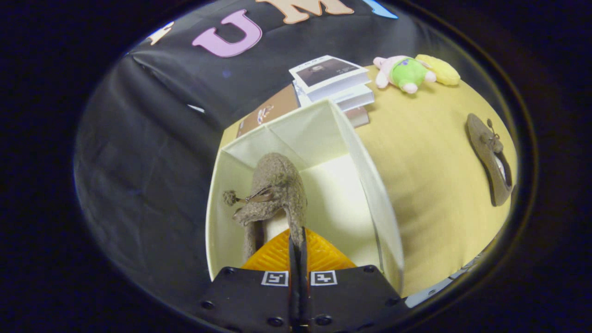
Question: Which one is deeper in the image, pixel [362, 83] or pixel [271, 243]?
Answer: Pixel [362, 83]

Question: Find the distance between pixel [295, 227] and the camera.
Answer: About 12.9 cm

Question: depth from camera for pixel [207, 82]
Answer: About 54.8 cm

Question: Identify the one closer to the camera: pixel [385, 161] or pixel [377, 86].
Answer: Pixel [385, 161]

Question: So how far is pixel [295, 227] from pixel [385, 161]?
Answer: About 23.3 cm

